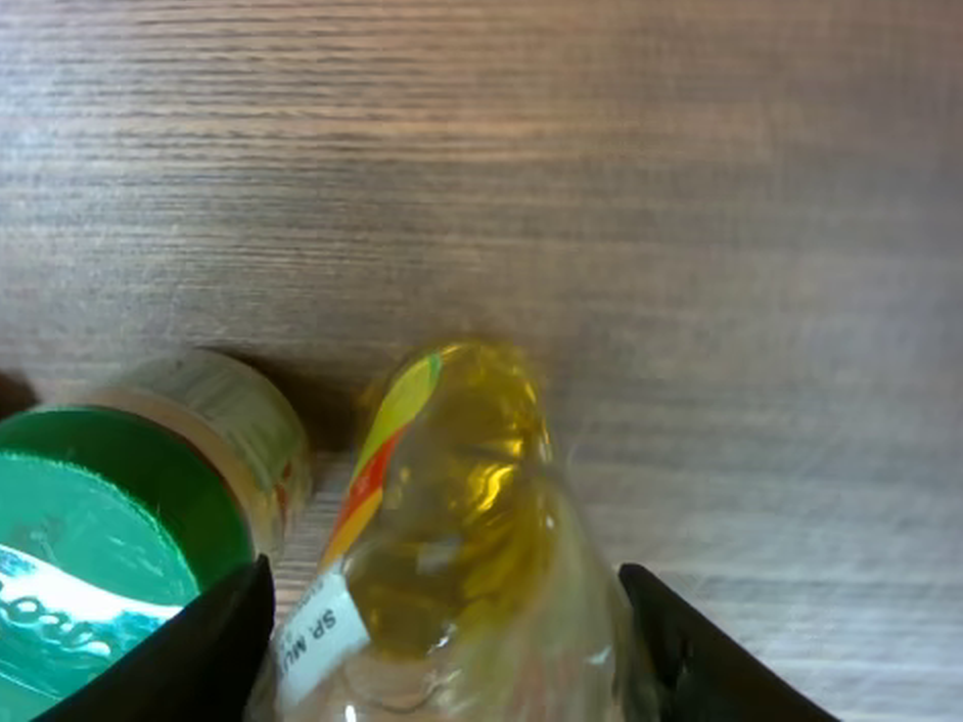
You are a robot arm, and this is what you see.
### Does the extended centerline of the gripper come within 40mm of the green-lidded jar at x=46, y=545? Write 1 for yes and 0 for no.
0

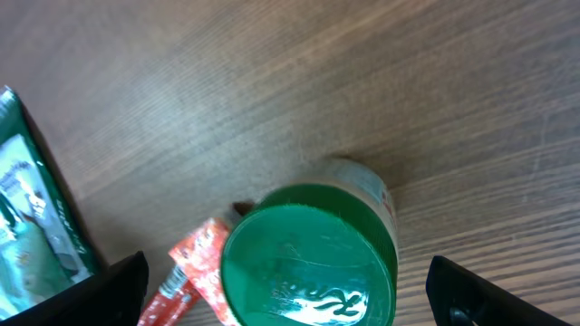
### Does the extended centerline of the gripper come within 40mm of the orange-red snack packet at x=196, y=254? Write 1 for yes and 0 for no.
0

